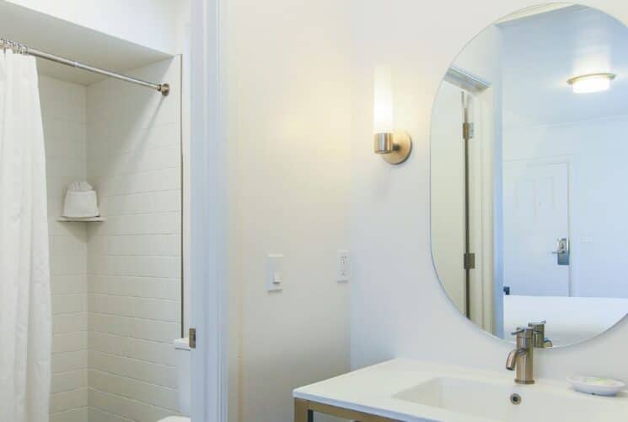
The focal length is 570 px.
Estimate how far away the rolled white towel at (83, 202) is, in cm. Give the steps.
Edge pixels: (62, 210), (99, 210)
Physical size ≈ 20.6 cm
Apparent size = 99 - 62 = 37 px
Depth = focal length · physical size / apparent size = 570 · 20.6 / 37 = 317.4 cm
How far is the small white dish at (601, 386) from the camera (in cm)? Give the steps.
Edge pixels: (569, 383), (624, 389)
Physical size ≈ 14.0 cm
Apparent size = √((624 - 569)² + (389 - 383)²) = 55 px
Depth = focal length · physical size / apparent size = 570 · 14.0 / 55 = 145.1 cm
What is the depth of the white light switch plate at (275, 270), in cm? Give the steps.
Edge pixels: (274, 254), (274, 291)
Physical size ≈ 11.4 cm
Apparent size = 291 - 254 = 37 px
Depth = focal length · physical size / apparent size = 570 · 11.4 / 37 = 175.6 cm
